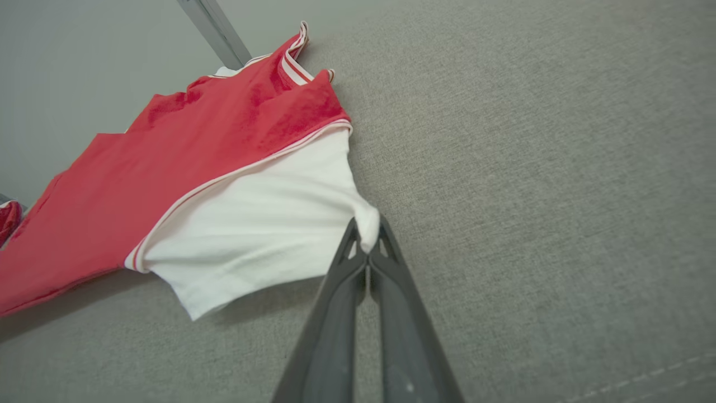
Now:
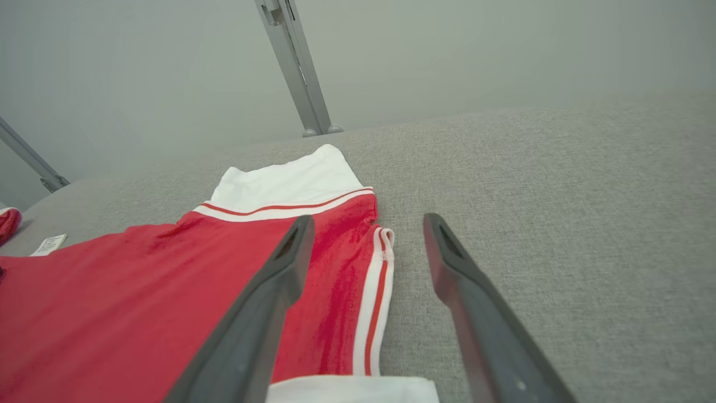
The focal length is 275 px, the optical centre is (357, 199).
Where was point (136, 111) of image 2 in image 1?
[87, 121]
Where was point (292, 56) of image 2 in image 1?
[211, 24]
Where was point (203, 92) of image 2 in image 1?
[143, 82]
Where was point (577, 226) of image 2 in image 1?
[405, 34]
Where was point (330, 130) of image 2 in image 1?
hidden
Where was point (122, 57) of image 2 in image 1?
[58, 72]
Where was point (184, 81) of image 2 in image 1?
[122, 77]
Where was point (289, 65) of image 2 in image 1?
[211, 33]
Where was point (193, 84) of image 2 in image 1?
[131, 78]
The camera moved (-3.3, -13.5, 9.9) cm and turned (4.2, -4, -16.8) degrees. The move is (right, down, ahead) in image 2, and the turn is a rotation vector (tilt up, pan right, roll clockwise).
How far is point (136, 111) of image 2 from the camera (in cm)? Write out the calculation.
Same point in image 1: (87, 121)
Lens distortion: too large to triangulate
Depth by eye: about 72.6 cm
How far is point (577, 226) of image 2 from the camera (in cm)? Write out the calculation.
Same point in image 1: (405, 34)
Lens distortion: small
Without the rotation = (405, 34) rotated by (-4.2, 4, 16.8) degrees = (465, 80)
Parallax in y = 80 - 226 = -146 px
Pixels from centre = 80 - 199 = -119 px
Depth = (focal length * move down - pixels from centre * move ahead) / parallax = (275 * (-13.5) - (-119) * 9.9) / (-146) = (-3712.5 - (-1178.1)) / (-146) = -2534.4 / (-146) = 17.4 cm
